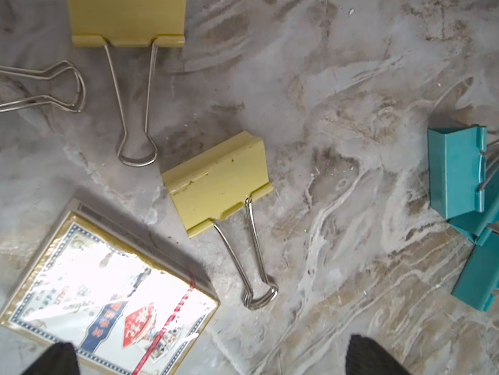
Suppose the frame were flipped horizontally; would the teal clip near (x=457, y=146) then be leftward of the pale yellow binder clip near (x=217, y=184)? yes
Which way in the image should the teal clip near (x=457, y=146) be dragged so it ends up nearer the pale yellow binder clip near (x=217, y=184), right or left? left
